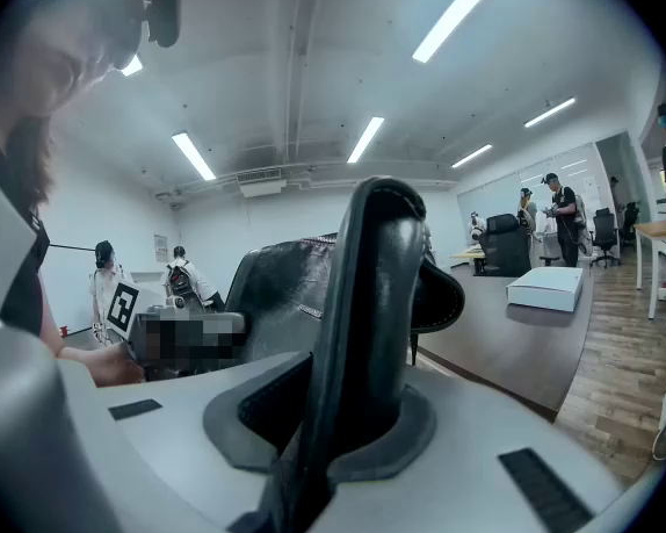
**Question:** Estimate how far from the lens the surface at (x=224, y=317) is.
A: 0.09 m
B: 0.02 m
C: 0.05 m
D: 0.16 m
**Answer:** D

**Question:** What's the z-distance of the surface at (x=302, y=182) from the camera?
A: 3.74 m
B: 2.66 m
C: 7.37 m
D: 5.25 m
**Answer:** A

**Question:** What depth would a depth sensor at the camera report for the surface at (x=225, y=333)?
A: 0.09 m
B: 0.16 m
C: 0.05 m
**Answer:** B

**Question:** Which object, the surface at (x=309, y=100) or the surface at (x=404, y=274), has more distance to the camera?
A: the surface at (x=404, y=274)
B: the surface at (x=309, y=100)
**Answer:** B

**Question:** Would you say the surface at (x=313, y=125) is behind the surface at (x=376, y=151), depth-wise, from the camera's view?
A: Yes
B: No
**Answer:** B

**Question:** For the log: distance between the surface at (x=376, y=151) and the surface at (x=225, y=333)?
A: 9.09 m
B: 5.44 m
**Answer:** B

